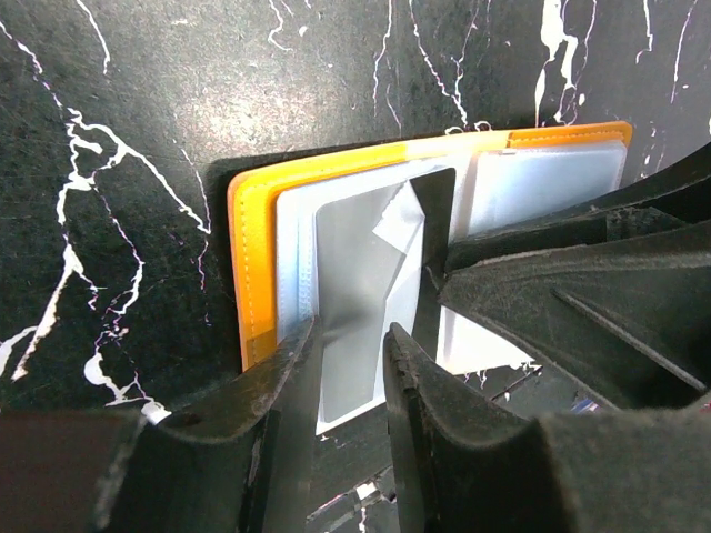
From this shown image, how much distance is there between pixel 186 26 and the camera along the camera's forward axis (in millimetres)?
104

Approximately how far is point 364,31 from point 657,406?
0.141 m

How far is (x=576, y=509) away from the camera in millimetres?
29

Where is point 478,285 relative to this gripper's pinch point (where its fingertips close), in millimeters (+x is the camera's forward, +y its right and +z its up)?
(1, 40, 13)

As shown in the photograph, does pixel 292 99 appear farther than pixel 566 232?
No

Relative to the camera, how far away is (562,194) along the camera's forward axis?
7.02 inches

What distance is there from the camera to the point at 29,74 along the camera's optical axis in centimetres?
9.3

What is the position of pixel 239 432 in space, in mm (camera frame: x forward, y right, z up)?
(64, -15, -22)

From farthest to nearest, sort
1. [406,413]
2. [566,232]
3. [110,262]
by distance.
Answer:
[566,232] > [110,262] > [406,413]

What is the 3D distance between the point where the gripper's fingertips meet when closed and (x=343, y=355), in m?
0.016

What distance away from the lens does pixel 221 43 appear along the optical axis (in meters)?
0.110

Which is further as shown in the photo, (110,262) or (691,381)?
(691,381)

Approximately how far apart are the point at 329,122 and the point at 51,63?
0.065 meters

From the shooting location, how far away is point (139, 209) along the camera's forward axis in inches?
4.53

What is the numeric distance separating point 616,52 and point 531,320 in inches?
4.64

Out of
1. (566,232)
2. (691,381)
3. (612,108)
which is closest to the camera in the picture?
(691,381)

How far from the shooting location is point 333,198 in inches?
5.31

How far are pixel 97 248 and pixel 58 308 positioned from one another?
0.057ft

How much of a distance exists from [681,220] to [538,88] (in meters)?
0.066

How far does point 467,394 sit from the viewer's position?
88mm

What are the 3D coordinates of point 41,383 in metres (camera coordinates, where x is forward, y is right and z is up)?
(0.119, -0.079, -0.029)

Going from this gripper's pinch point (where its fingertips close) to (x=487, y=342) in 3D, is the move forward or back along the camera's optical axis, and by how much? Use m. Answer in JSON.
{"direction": "forward", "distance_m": 0.049}

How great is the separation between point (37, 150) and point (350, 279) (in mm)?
87

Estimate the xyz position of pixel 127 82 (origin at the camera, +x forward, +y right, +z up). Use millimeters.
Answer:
(103, -49, 39)

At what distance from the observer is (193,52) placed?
10.7cm

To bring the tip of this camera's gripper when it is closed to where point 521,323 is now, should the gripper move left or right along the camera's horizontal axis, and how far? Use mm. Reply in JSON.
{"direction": "right", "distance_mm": 54}
